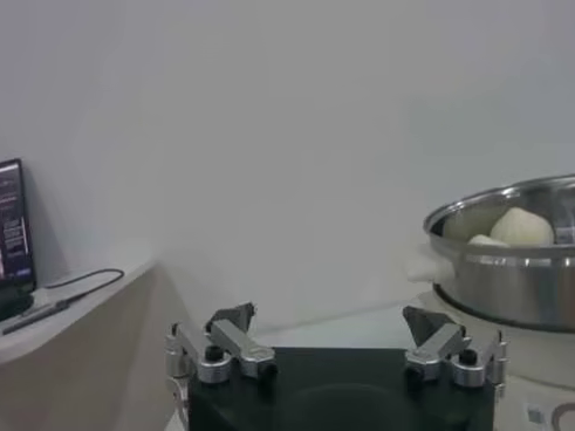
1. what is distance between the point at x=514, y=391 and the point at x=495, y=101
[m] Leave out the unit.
0.522
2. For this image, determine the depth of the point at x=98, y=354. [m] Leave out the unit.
0.845
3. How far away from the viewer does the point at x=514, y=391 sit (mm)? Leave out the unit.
350
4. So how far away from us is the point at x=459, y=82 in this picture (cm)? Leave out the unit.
67.7
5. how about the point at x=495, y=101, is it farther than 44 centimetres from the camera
yes
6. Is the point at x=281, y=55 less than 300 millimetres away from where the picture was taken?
no
